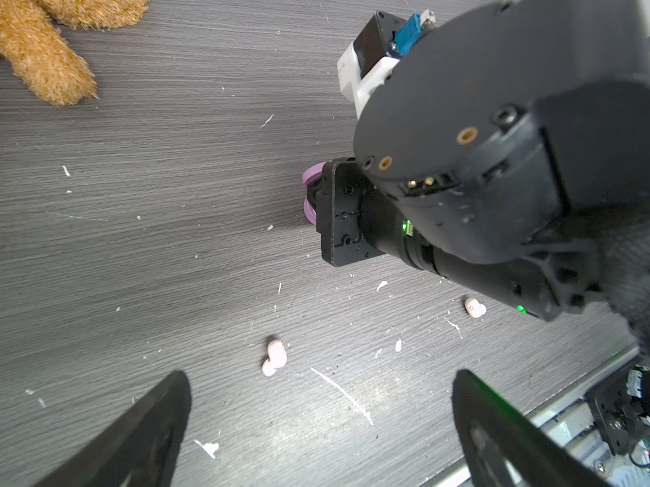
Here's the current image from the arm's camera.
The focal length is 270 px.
**Answer this for the image: the spot at (x=166, y=430) closer to the camera than the spot at (x=55, y=23)? Write 1 for yes and 0 for no.**
1

**Am I right that the spot at (x=484, y=394) is closer to the camera than the spot at (x=495, y=289), or not? Write 1 for yes and 0 for no.**
1

**How far does the camera sit from the spot at (x=297, y=156)? (Unit: m)**
around 0.306 m

**In this picture, how far from the camera is the spot at (x=107, y=442)? (Unit: m)**
around 0.065 m

**Work out how far the spot at (x=603, y=439) is from the camera's viewpoint. (Unit: m)**
around 0.358 m

**Judging from the image, how far is the spot at (x=297, y=156) from the spot at (x=55, y=23)? (Unit: m)**
around 0.256 m

